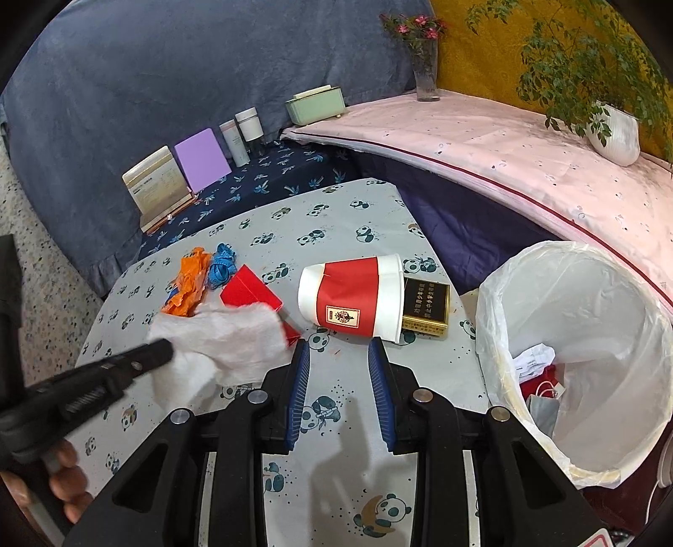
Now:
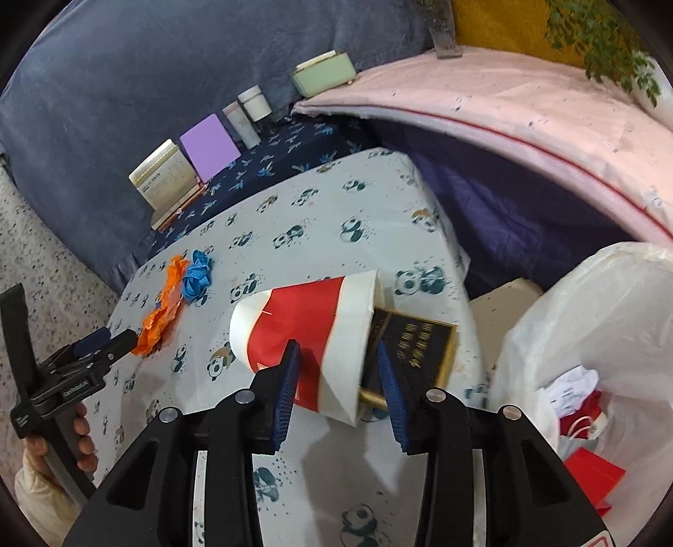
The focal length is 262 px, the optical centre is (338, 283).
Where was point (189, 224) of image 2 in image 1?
[185, 229]
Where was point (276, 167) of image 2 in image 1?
[271, 186]
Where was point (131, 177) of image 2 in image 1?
[124, 177]
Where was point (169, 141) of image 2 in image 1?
[165, 148]
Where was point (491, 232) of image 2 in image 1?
[454, 254]
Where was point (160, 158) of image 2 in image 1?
[154, 163]
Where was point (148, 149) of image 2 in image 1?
[144, 151]
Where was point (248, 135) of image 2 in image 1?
[239, 153]
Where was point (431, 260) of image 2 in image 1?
[425, 254]
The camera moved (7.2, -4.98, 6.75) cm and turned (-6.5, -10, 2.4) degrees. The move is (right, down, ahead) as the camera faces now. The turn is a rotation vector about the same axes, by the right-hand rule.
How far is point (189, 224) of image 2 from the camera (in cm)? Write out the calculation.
In image 1: (185, 229)
Lens distortion: too large to triangulate
Depth by eye ≈ 57.1 cm
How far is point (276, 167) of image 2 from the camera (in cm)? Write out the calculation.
In image 1: (271, 186)
Lens distortion: too large to triangulate
Depth by eye ≈ 58.4 cm
